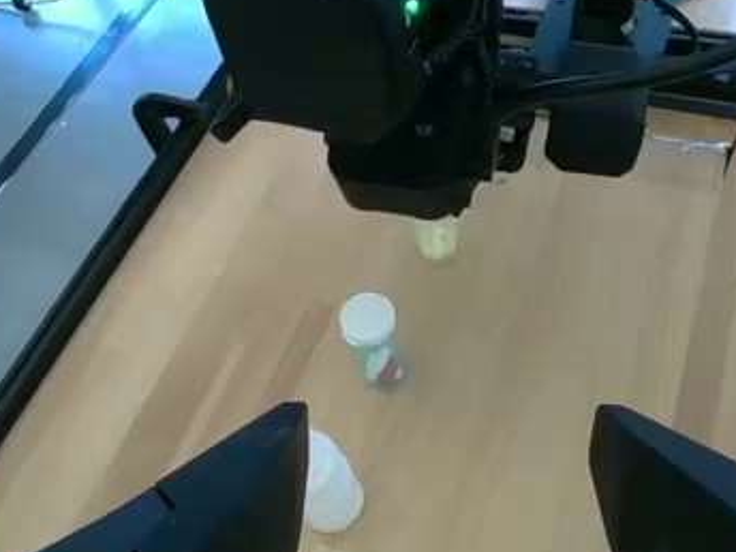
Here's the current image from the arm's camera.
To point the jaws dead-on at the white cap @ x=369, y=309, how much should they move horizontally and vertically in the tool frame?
2.0 cm to the left and 5.2 cm down
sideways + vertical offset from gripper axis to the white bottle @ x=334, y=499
3.5 cm to the left and 12.7 cm down
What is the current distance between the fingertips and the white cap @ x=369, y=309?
22.7 cm
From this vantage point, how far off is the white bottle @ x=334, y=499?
31.5 cm
